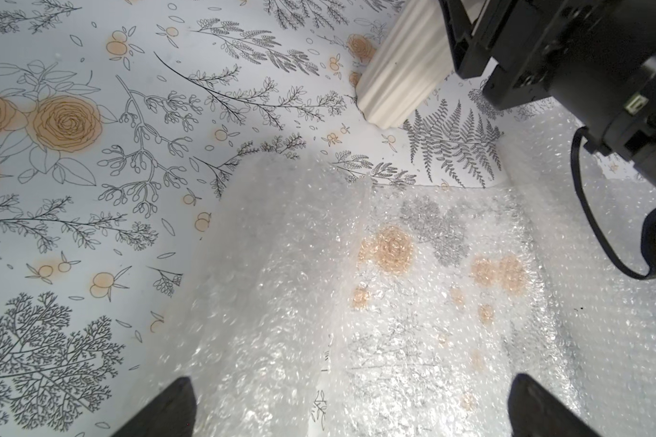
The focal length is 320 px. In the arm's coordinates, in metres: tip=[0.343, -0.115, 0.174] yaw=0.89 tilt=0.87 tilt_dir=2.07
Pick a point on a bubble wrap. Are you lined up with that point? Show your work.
Bubble wrap: pixel (246, 335)
Where the gripper would land, going straight down: (284, 359)
Gap right in the picture ≈ -0.020 m
Gap up in the picture ≈ 0.012 m
Picture right, in the arm's axes = (cos(yaw), sin(yaw)) = (cos(0.89), sin(0.89)) = (0.629, 0.777)
Picture up, in the arm's axes = (-sin(yaw), cos(yaw)) = (-0.777, 0.629)
Move = gap right × picture right + gap up × picture up = -0.020 × (0.629, 0.777) + 0.012 × (-0.777, 0.629) = (-0.022, -0.008) m
New position = tip + move = (0.343, -0.115) + (-0.022, -0.008) = (0.321, -0.123) m
Distance to move = √((-0.022)² + (-0.008)²) = 0.023 m
Lined up (within 0.02 m)? 0.023 ≥ 0.02, so no
